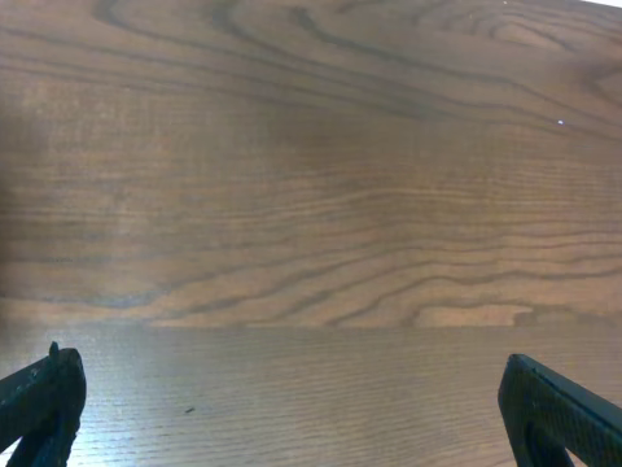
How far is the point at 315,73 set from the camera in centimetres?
38.2

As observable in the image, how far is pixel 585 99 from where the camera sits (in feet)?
1.516

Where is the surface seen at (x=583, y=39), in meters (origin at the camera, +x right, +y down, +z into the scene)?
(0.300, -0.214, 0.473)

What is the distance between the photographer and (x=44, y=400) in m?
0.078

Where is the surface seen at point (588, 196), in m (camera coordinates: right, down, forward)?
(0.288, -0.038, 0.446)

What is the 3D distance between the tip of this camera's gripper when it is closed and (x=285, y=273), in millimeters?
257

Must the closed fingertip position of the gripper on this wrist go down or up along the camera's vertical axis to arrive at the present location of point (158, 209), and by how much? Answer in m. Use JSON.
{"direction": "up", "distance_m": 0.054}

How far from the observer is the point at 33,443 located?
0.262ft

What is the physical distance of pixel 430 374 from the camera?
37.4cm

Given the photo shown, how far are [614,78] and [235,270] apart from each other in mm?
467

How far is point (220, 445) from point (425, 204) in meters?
0.269

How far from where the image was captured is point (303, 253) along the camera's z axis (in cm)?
35.8

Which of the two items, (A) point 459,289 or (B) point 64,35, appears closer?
(B) point 64,35

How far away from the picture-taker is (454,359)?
0.382m

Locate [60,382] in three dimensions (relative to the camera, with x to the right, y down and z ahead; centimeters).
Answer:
(-5.2, 3.1, 8.4)

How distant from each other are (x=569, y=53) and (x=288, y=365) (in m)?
0.442

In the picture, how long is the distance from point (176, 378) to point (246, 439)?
73 millimetres

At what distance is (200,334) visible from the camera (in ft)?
1.074

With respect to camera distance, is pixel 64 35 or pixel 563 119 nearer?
pixel 64 35

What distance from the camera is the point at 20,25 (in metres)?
0.321

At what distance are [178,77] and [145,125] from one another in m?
0.051

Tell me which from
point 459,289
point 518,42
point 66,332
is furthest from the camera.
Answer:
point 518,42

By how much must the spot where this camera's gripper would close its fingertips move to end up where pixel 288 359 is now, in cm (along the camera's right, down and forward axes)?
(-1.4, 6.9, 24.8)

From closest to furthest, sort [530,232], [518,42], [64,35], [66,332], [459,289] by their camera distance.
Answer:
[66,332] < [64,35] < [459,289] < [530,232] < [518,42]

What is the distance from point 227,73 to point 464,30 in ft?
0.816

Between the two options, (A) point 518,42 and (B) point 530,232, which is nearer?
(B) point 530,232

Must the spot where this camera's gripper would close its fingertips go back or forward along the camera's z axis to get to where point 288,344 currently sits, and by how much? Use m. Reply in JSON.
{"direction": "forward", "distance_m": 0.249}
